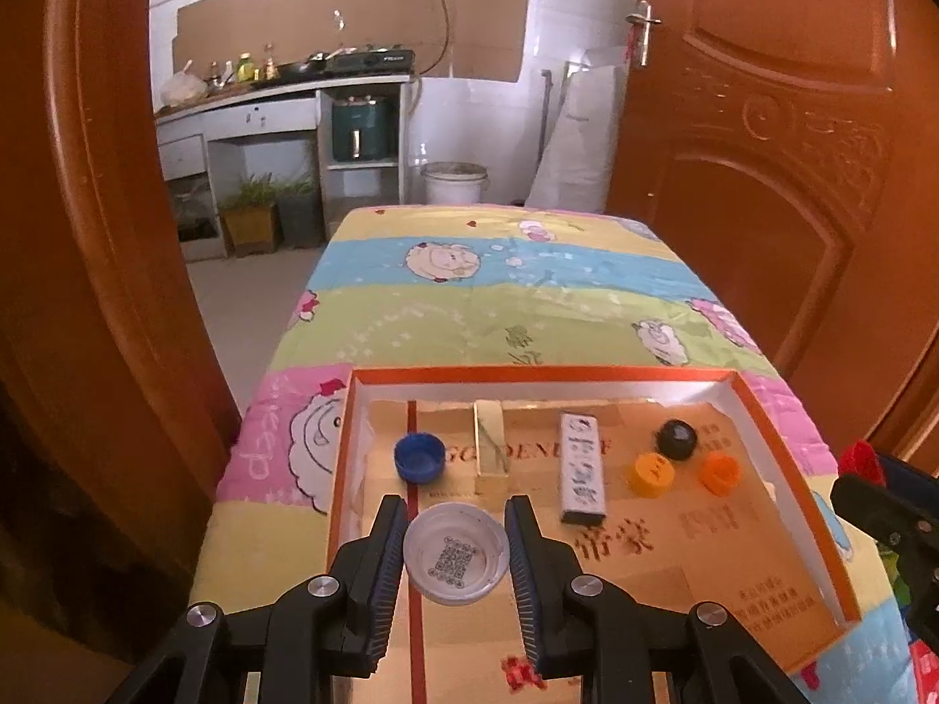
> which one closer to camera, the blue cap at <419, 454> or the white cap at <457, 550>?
white cap
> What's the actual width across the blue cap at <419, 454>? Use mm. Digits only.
29
